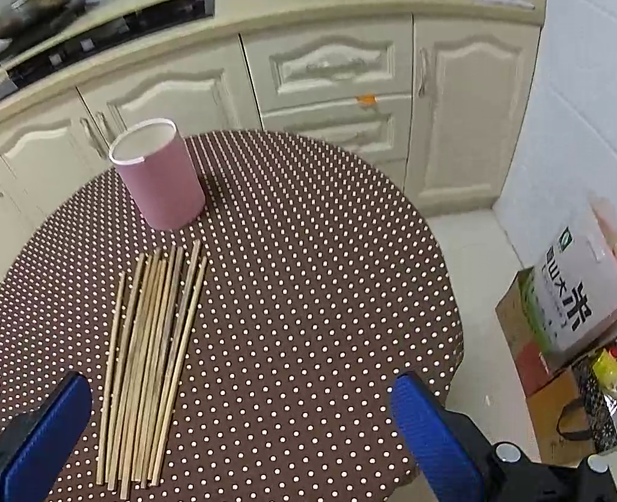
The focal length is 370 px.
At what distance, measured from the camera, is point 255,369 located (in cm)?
30.1

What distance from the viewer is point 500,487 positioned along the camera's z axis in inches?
2.46

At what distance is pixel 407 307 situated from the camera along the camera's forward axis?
329mm

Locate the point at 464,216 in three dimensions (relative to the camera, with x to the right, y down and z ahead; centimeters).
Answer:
(60.5, -13.6, 133.1)

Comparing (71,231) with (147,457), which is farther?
(71,231)

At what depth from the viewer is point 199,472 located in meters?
0.242

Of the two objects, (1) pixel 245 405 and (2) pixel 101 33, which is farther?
(2) pixel 101 33

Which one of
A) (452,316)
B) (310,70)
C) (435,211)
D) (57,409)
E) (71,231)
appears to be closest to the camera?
(57,409)

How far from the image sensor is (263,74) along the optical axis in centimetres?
78.9

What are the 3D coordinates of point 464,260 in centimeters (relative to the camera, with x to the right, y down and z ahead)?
(55.1, 2.7, 121.8)

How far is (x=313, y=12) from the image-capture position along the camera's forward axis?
68.8cm

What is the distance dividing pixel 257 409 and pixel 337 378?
0.069 m

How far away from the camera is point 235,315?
0.340 metres

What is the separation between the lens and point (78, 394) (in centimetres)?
8.7

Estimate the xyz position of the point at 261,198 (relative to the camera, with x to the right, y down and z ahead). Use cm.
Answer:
(-5.6, -6.3, 43.8)

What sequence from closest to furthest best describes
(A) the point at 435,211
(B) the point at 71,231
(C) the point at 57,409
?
(C) the point at 57,409 < (B) the point at 71,231 < (A) the point at 435,211

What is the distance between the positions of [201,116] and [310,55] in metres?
0.306

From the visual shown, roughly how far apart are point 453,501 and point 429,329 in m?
0.247

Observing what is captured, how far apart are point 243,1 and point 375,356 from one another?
88.8 cm

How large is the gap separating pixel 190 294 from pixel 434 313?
9.29 inches

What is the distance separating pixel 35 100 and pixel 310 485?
37.26 inches

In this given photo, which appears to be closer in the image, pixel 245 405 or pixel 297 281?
pixel 245 405

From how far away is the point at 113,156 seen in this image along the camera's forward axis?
0.346m
